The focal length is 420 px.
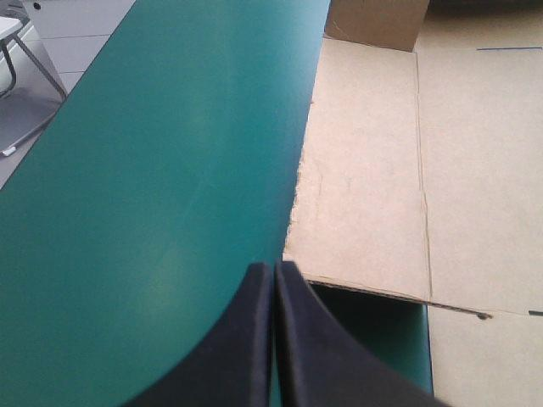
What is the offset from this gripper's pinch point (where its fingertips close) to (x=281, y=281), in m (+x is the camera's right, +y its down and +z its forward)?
(0.002, -0.007, -0.018)

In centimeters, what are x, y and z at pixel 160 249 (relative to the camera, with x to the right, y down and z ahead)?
(-8.4, 5.3, 33.0)

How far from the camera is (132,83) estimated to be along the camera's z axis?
1.677 ft

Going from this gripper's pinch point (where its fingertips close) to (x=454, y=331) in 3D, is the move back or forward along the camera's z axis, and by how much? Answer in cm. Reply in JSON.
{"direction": "forward", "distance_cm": 14.4}

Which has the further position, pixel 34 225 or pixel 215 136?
pixel 215 136

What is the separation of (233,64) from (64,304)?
0.339 m

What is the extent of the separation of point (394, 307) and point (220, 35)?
1.452ft

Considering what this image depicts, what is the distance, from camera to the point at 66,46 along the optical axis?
61.27 inches

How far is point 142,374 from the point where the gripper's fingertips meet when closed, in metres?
0.187

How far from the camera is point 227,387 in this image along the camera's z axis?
0.204ft

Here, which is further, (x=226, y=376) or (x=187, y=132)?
(x=187, y=132)

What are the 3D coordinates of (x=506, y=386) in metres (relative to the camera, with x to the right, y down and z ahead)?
(0.135, 0.116, 0.240)

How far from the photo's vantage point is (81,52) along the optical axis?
5.159ft

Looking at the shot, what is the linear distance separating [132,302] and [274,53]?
355 mm

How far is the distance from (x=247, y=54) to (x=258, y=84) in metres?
0.074

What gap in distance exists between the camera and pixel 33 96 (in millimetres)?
2155

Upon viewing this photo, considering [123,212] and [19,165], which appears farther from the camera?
[19,165]

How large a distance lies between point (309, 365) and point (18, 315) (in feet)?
0.994

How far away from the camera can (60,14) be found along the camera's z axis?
4.916 feet

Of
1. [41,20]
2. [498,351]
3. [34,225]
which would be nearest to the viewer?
[498,351]

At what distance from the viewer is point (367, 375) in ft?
0.216

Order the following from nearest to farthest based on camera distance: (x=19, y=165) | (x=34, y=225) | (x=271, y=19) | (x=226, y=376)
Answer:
(x=226, y=376) < (x=34, y=225) < (x=19, y=165) < (x=271, y=19)

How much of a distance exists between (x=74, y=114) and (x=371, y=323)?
386 mm

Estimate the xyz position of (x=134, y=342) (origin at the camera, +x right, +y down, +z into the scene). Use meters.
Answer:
(-0.088, 0.106, 0.279)

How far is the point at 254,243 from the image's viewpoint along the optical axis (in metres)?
0.325

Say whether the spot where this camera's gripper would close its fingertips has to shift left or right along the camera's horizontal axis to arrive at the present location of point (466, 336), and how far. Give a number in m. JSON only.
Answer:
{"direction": "right", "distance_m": 0.121}

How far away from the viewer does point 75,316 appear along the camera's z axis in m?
0.296
